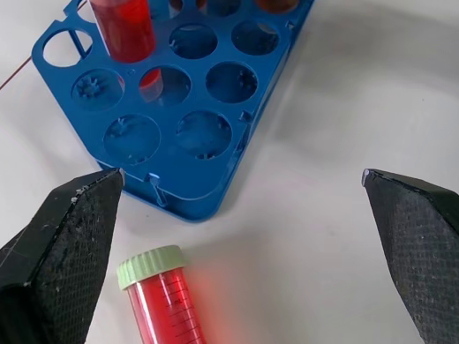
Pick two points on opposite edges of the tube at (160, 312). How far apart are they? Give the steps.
Physical size ≈ 2.7 cm
Opposite edges: (136, 320), (194, 303)
Size in pixels = √((194 − 136)² + (320 − 303)²) = 60 px
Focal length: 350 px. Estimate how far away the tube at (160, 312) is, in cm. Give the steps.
Distance = focal length × physical size ÷ size in pixels = 350 × 2.7 ÷ 60 = 15.8 cm
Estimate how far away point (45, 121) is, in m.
0.22
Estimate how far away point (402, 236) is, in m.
0.08
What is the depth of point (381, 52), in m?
0.24
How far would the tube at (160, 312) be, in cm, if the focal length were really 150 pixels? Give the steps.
Distance = focal length × physical size ÷ size in pixels = 150 × 2.7 ÷ 60 = 6.8 cm
